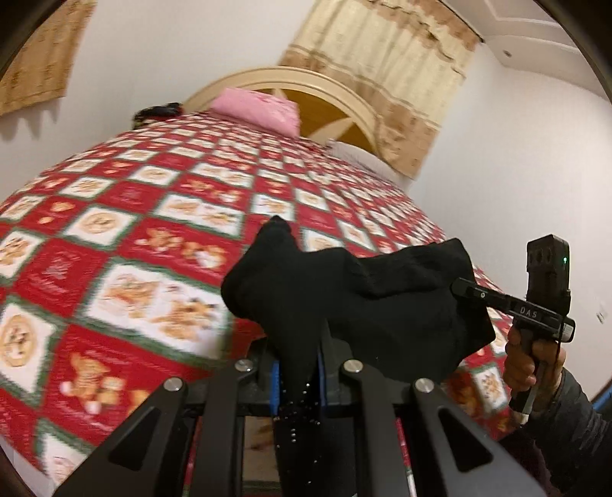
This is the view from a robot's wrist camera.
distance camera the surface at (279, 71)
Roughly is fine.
131 centimetres
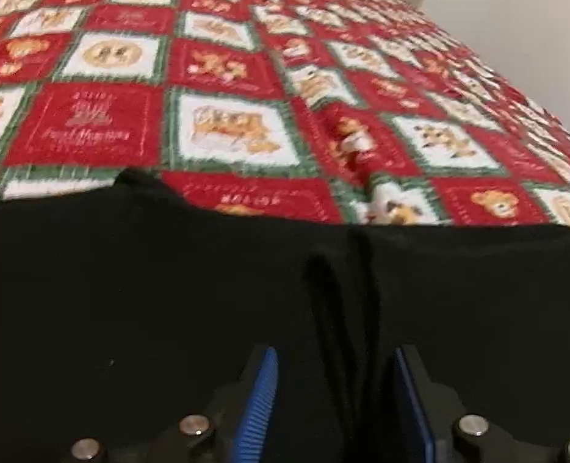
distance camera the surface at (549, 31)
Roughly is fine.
137 centimetres
